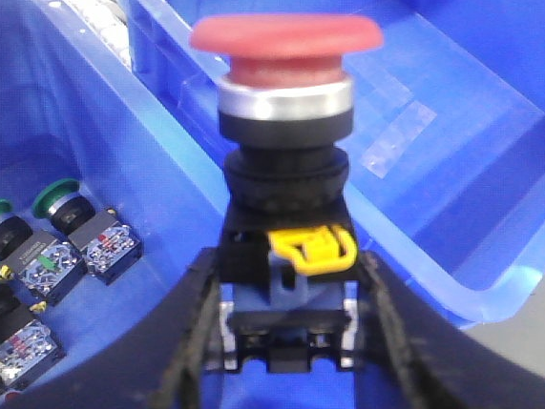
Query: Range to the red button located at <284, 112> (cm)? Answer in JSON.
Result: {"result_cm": 9.6}
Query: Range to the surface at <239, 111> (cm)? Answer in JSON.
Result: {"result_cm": 9.9}
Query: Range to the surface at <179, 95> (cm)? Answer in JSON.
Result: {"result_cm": 29.6}
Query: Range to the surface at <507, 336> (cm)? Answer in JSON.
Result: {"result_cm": 40.1}
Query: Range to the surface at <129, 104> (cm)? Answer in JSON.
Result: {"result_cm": 24.3}
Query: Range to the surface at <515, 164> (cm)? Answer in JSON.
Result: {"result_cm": 50.7}
